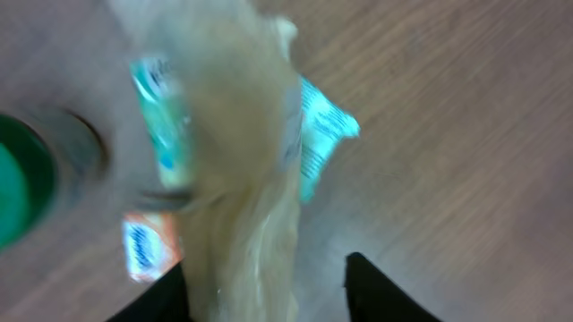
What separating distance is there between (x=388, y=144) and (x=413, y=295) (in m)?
0.147

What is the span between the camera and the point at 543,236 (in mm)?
293

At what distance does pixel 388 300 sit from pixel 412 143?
0.682ft

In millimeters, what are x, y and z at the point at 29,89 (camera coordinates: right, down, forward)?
(-162, -45, 184)

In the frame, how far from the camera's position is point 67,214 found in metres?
0.200

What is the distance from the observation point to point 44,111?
0.186 metres

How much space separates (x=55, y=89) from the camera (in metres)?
0.187

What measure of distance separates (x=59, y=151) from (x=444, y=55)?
27.6 centimetres

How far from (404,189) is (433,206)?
3.6 cm

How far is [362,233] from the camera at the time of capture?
0.817 feet

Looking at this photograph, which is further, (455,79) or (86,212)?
(455,79)

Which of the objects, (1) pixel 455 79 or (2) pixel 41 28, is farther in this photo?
(1) pixel 455 79

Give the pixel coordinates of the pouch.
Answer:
(237, 189)

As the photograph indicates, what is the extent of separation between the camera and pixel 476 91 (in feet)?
0.820

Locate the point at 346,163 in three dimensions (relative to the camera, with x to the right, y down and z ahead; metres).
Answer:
(0.050, 0.003, 0.236)

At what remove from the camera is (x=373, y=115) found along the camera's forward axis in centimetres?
23.4

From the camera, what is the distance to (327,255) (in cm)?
24.5

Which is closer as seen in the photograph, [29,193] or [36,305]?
[29,193]
